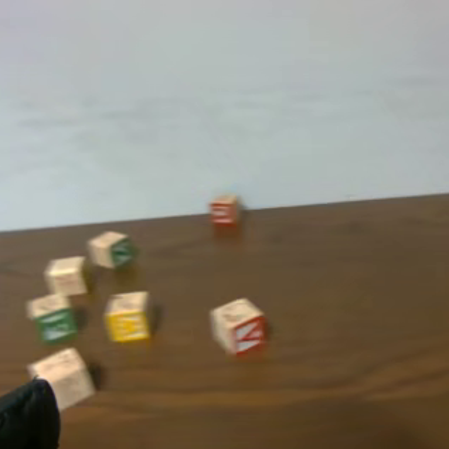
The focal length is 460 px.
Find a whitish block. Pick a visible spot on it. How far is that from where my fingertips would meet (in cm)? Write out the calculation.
Where the fingertips would meet: pixel (276, 421), depth ~ 9.5 cm
Whitish block: pixel (60, 368), depth ~ 33.0 cm
Forward = object depth - fingertip depth = 33.0 - 9.5 = 23.5 cm
Right of the fingertips ~ -15.7 cm
Down from the fingertips ~ 4.9 cm
Total distance = sqrt(forward**2 + right**2 + down**2) = sqrt(23.5**2 + (-15.7)**2 + 4.9**2) = 28.7 cm
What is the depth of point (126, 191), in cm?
60.5
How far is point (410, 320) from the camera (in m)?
0.391
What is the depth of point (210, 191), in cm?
60.9
